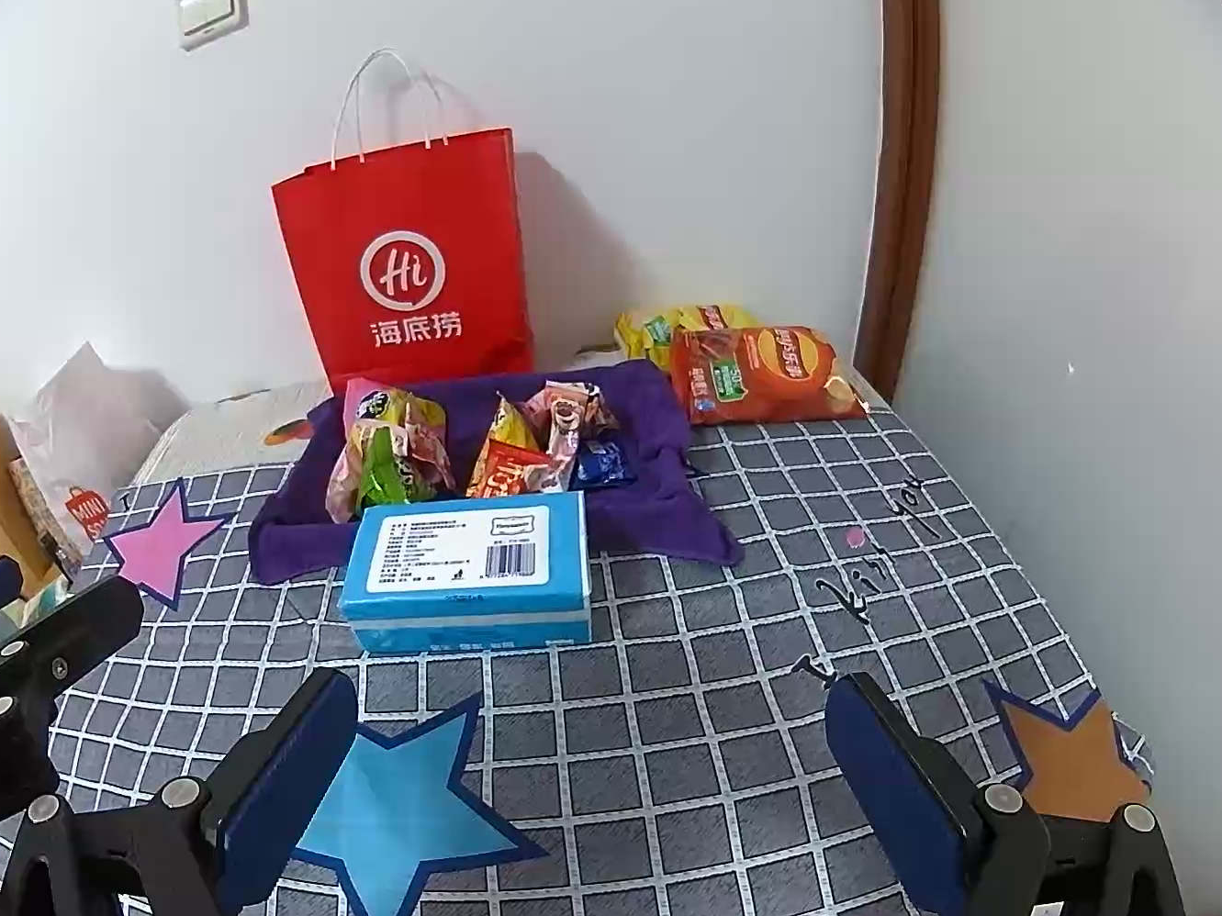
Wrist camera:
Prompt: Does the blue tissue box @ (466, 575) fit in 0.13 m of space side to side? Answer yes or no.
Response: Yes

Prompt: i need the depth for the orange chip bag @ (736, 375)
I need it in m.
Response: About 0.513 m

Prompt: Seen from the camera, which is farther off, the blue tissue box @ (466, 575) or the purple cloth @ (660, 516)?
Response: The purple cloth

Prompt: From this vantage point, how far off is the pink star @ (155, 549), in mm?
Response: About 434 mm

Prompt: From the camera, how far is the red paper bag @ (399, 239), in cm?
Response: About 45.8 cm

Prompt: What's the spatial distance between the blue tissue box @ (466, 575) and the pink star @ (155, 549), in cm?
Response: About 36.9 cm

